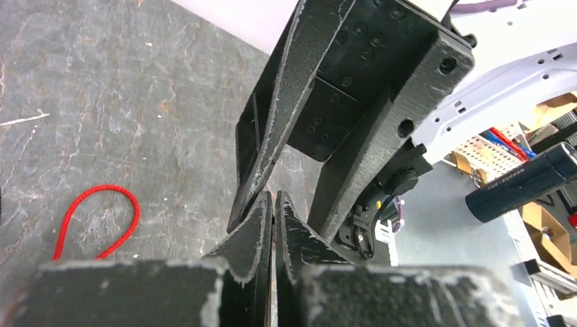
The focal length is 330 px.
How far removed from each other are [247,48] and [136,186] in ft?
1.232

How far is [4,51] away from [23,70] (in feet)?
0.105

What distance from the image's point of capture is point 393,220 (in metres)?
0.570

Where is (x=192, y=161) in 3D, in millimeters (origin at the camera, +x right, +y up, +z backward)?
(-122, 3, -423)

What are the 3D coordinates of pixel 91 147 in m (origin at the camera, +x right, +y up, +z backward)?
(-0.219, 0.017, -0.361)

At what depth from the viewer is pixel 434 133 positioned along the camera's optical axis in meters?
0.417

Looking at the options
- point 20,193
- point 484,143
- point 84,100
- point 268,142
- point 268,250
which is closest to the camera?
point 268,250

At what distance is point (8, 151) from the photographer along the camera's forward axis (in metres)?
0.314

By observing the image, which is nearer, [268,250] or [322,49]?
[268,250]

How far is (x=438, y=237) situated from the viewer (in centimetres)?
61.0

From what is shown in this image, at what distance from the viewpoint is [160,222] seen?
356mm

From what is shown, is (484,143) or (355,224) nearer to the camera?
(355,224)

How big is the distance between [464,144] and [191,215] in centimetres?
70.8

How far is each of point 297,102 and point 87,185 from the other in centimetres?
28.7

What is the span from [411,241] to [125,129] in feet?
1.541

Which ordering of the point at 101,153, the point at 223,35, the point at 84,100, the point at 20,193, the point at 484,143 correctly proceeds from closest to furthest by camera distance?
the point at 20,193 < the point at 101,153 < the point at 84,100 < the point at 223,35 < the point at 484,143

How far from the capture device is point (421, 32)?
15.2 cm

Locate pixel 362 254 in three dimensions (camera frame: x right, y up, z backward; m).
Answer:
(0.104, -0.128, -0.477)

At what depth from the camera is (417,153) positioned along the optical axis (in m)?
0.418

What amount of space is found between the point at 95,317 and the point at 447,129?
0.448 m

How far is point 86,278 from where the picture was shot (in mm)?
33

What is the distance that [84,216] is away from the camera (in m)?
0.319
